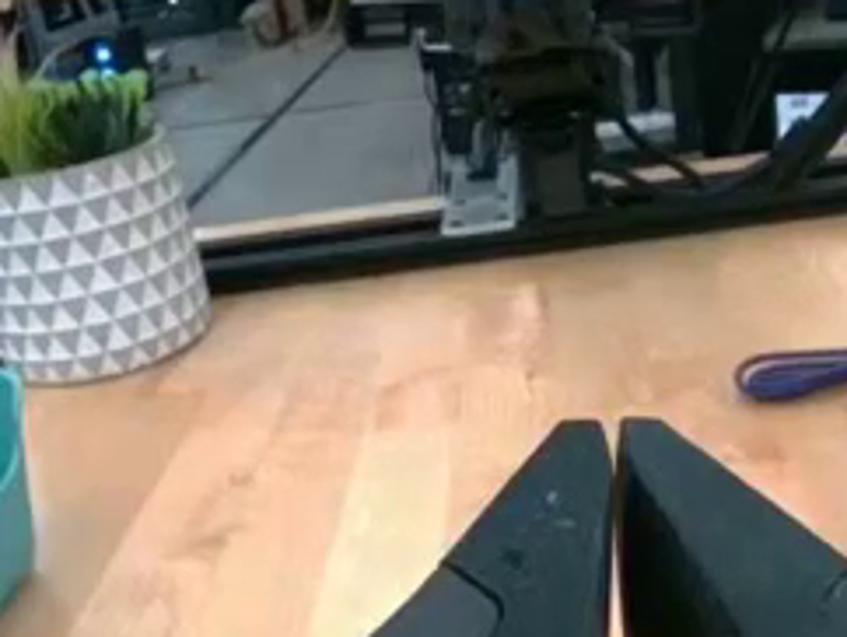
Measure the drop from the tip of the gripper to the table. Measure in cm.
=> 18.6cm
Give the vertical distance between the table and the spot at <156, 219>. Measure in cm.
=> 8.0cm
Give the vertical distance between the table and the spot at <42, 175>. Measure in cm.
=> 12.3cm
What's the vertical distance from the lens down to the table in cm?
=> 24.4cm
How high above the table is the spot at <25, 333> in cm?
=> 3.5cm
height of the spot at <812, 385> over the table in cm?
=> 0.0cm
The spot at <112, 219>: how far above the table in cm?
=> 8.9cm
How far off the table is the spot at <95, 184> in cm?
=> 11.1cm
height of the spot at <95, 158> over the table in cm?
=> 12.1cm
